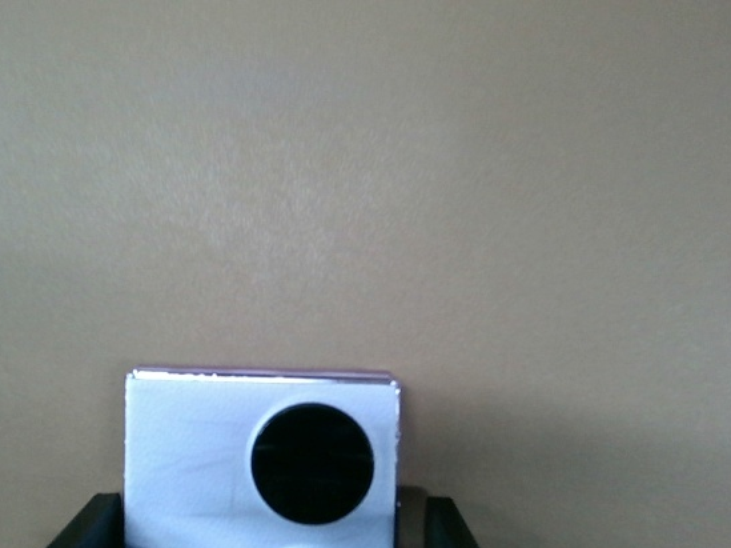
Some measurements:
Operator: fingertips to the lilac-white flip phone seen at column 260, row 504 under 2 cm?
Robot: No
